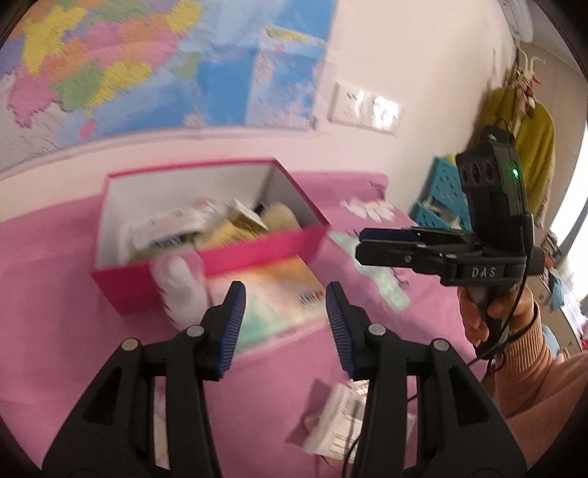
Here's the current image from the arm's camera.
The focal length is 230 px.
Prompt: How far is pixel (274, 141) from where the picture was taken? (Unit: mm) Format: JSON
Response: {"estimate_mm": 406}

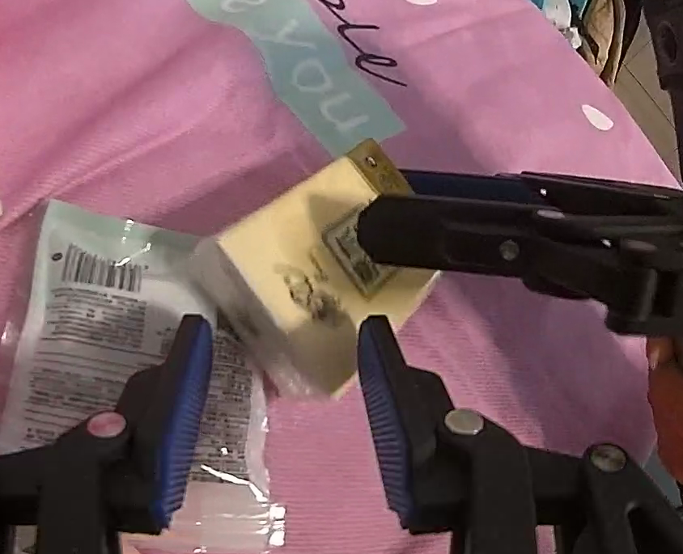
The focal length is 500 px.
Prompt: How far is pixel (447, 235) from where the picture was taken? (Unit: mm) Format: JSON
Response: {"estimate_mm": 122}

